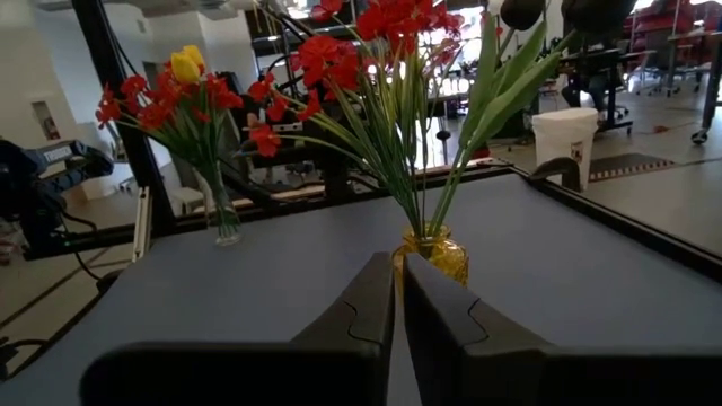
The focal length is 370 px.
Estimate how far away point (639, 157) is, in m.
3.296
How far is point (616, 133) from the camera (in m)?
4.136
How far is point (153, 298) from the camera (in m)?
0.497
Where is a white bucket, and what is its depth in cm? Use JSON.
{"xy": [563, 134], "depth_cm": 269.0}
